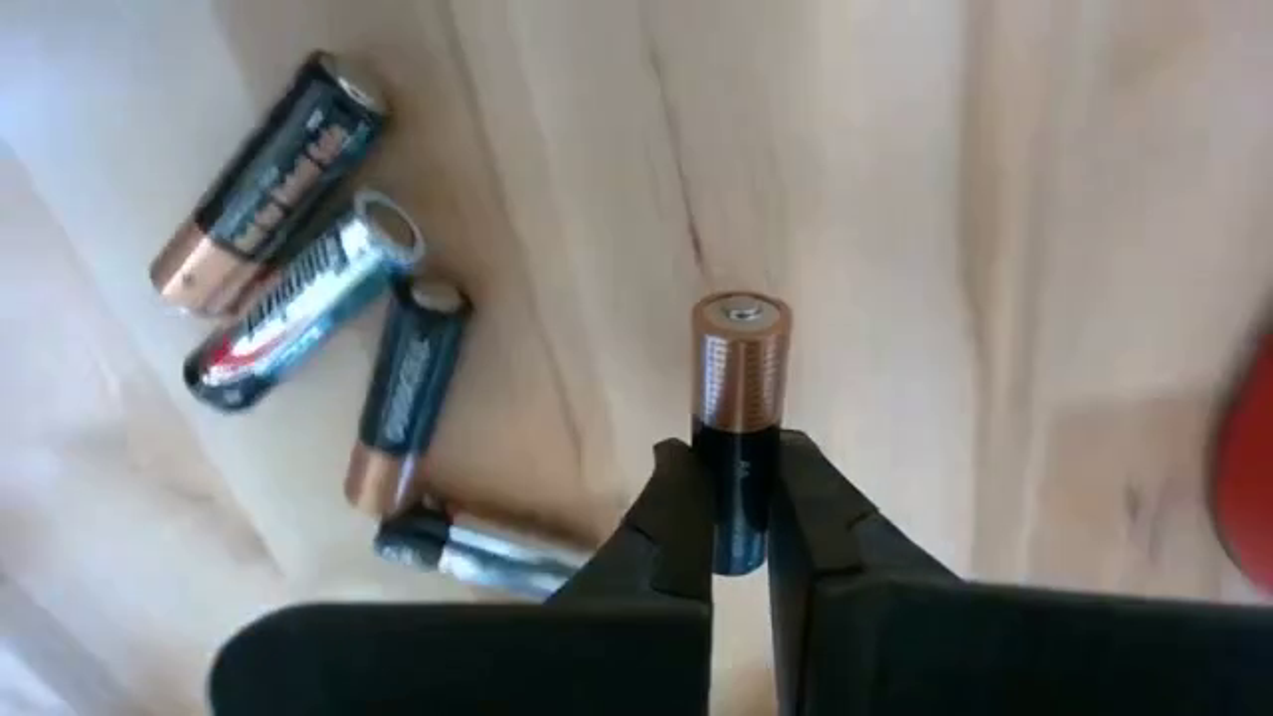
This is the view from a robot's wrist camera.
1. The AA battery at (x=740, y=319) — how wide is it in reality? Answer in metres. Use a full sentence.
A gripper closing on the AA battery at (x=740, y=319) needs an opening of about 0.012 metres.
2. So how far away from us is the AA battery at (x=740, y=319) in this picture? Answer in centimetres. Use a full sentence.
Seen from the camera, the AA battery at (x=740, y=319) lies at a depth of 9.0 centimetres.
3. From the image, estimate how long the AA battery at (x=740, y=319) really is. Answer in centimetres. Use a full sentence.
The physical length of the AA battery at (x=740, y=319) comes to roughly 3.9 centimetres.
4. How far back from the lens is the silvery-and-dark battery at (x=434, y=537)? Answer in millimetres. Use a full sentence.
The distance from the camera to the silvery-and-dark battery at (x=434, y=537) is 136 millimetres.
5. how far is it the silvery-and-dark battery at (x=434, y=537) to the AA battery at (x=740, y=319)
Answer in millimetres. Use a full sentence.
The direct distance between the silvery-and-dark battery at (x=434, y=537) and the AA battery at (x=740, y=319) works out to 86 millimetres.
